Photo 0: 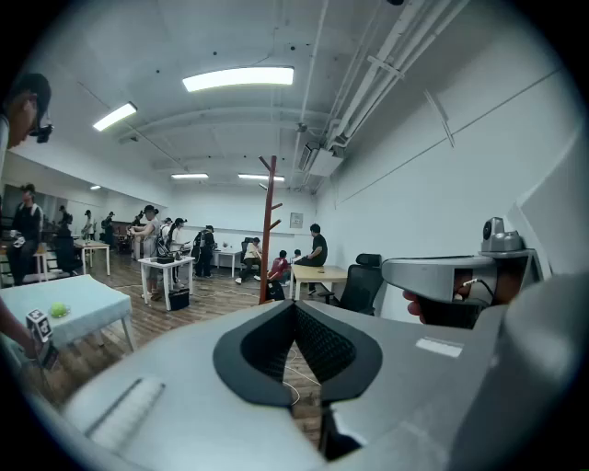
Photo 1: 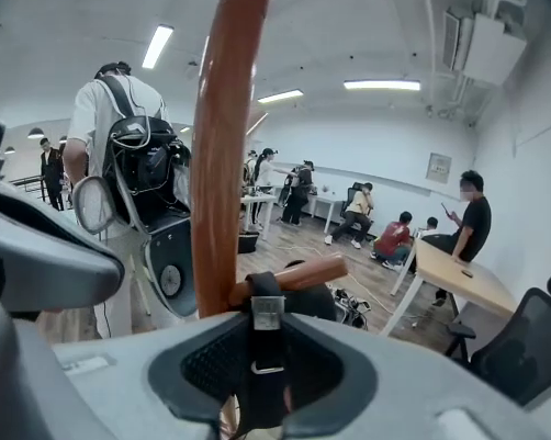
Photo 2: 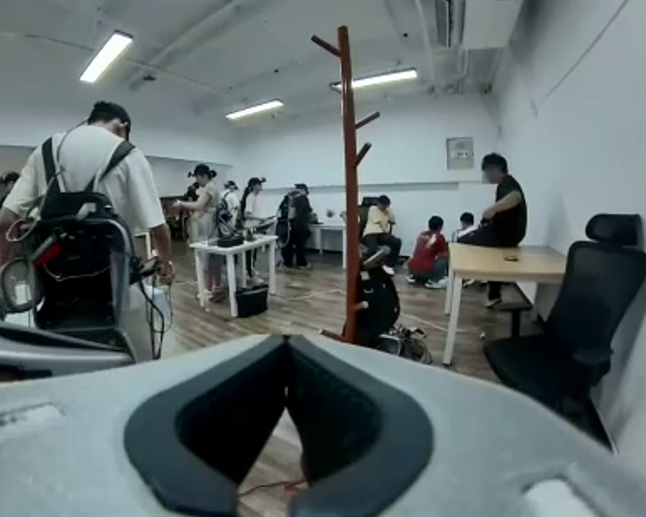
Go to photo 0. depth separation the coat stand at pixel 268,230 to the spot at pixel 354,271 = 3.5 ft
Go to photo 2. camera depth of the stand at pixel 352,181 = 2.1 ft
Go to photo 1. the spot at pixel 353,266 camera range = 7.8 ft
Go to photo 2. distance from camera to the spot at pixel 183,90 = 12.0 ft
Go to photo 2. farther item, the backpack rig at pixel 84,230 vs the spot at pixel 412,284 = the spot at pixel 412,284
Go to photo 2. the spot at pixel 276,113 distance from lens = 16.0 ft
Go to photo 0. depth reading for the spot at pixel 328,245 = 12.0 ft
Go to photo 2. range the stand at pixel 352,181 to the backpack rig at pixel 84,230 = 2.7 ft
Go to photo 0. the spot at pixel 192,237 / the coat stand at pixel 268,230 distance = 17.3 ft
